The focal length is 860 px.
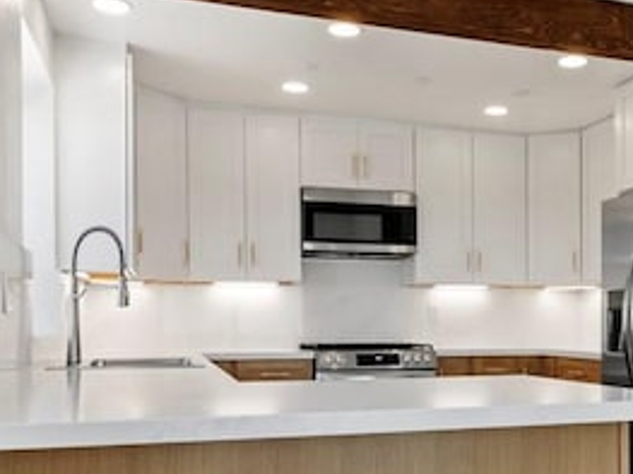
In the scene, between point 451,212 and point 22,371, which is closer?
point 22,371

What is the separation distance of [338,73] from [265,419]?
3412mm

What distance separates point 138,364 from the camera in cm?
394

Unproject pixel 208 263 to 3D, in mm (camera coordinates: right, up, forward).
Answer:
(-618, -171, 5383)

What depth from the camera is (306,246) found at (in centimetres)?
547

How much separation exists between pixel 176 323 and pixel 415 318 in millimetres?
1573

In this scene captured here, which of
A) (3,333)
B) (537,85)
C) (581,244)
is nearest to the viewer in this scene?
(3,333)

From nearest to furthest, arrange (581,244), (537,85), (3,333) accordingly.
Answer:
1. (3,333)
2. (537,85)
3. (581,244)

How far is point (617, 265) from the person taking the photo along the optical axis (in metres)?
4.29

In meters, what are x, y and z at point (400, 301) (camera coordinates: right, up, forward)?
(0.59, -0.45, 5.96)

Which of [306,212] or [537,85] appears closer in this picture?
[537,85]

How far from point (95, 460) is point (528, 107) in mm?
3949

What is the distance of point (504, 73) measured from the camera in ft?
14.4

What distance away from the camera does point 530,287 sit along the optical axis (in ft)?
19.4

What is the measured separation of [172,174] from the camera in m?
5.34

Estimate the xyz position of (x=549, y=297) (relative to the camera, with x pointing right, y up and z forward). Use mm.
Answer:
(1709, -436, 6090)

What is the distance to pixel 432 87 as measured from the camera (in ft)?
15.7

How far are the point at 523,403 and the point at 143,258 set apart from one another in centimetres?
384

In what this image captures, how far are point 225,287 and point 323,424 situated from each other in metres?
4.36

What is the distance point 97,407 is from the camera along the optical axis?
1633 millimetres

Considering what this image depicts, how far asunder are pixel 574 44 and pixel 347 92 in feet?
6.04

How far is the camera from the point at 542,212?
5.70 m
